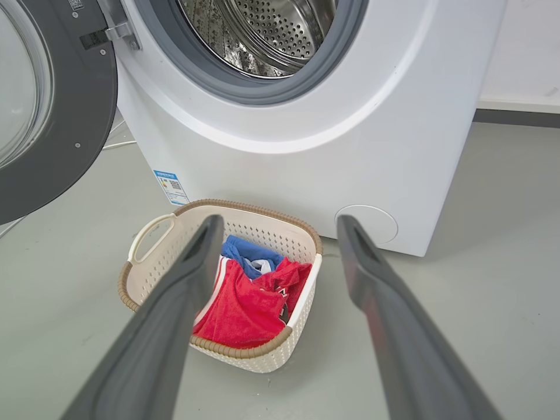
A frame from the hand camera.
Between the spot at (344, 21) and the spot at (468, 354), the one lying at greater depth is the spot at (468, 354).
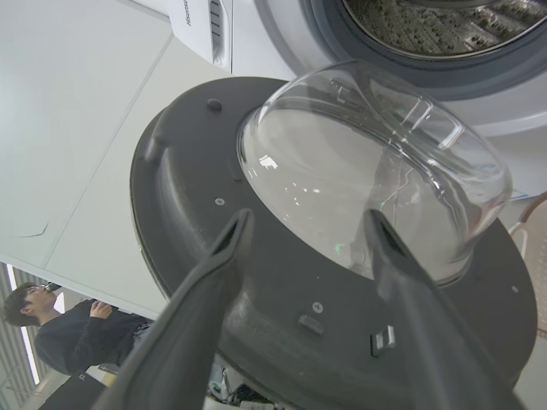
Between the spot at (234, 199) and the spot at (359, 355), the one lying at greater depth is the spot at (234, 199).
